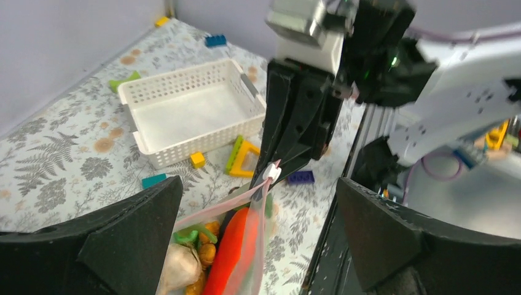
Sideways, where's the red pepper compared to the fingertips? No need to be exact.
34mm to the left

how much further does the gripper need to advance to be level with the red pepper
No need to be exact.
15mm

